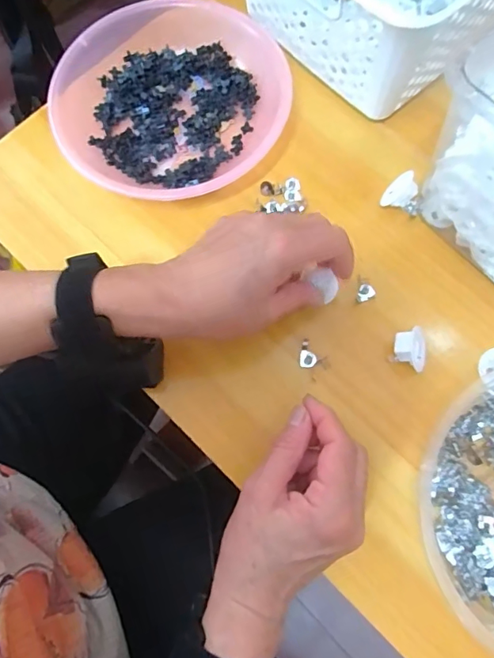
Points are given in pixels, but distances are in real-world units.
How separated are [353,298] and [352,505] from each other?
6.24 inches

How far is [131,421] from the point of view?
0.519 m

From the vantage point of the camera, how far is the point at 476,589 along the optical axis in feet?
1.009

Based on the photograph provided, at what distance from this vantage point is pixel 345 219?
1.283 feet

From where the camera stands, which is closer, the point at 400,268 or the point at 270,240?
the point at 270,240

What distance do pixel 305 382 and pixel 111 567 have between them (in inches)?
11.29

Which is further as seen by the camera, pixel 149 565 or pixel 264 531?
pixel 149 565

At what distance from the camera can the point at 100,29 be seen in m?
0.415

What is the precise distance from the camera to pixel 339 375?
1.170 feet

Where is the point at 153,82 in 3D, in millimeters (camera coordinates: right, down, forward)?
(-80, -216, 425)

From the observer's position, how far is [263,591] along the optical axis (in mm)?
279

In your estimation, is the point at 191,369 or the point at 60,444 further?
the point at 60,444

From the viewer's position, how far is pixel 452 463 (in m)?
0.331

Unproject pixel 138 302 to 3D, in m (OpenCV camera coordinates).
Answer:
(-0.063, -0.016, 0.286)

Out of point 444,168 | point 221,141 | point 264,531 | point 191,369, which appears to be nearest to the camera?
point 264,531

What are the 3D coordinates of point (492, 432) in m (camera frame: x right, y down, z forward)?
(0.174, 0.073, 0.340)

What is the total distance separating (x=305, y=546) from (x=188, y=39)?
42.0 centimetres

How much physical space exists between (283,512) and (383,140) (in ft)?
1.041

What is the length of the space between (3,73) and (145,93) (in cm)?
83.0

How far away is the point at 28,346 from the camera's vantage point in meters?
0.299

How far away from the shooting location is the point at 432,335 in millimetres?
371

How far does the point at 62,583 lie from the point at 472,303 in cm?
36.8

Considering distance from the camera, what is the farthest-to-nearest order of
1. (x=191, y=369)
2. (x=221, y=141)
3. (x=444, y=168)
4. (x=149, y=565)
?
(x=149, y=565), (x=221, y=141), (x=191, y=369), (x=444, y=168)
